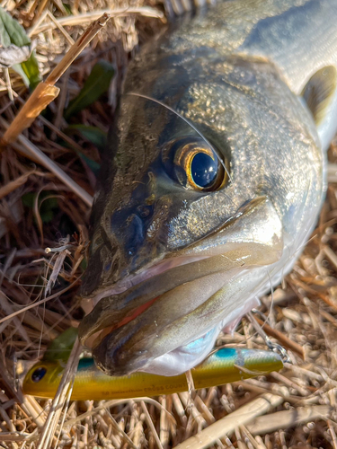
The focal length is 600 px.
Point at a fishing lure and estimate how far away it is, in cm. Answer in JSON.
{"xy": [147, 382], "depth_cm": 27.8}
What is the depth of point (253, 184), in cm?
23.8
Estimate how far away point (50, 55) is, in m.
0.34
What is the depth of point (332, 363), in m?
0.33
